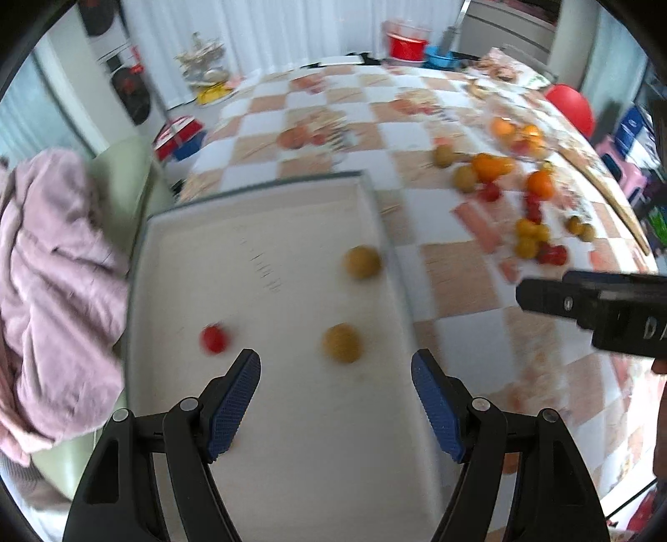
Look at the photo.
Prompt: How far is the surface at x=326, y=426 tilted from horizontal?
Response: 3°

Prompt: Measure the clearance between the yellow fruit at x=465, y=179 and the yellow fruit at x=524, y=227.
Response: 0.055 metres

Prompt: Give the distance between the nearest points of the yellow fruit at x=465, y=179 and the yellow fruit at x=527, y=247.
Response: 0.069 metres

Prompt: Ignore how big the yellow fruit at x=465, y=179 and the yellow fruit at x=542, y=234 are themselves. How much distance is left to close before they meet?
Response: 0.075 metres

